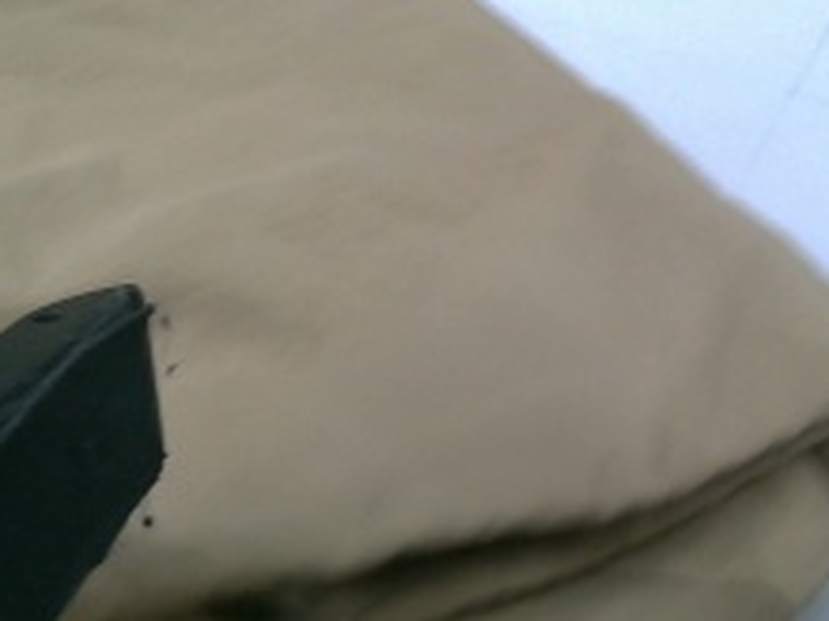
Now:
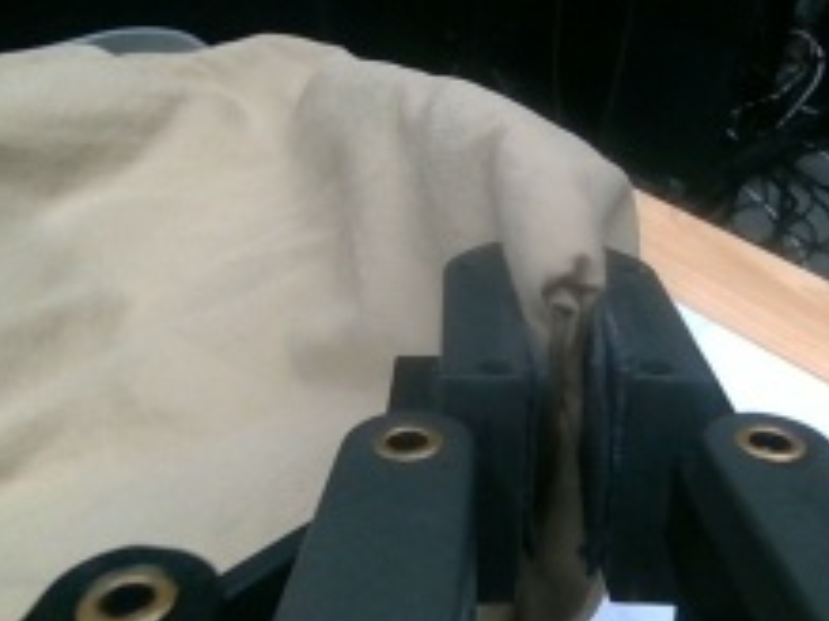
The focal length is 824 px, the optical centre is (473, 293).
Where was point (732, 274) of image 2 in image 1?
out of view
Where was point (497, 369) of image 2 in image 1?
on the gripper
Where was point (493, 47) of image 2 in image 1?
out of view
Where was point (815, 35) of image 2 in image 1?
out of view
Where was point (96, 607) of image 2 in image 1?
on the gripper
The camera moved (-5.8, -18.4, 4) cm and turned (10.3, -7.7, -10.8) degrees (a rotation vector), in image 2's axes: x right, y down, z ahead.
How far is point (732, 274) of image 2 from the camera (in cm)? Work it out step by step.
Same point in image 1: out of view, so can't triangulate
Depth: about 44.4 cm
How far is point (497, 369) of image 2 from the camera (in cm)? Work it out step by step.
Same point in image 1: it moves with the camera, so can't triangulate
Depth: about 8.1 cm
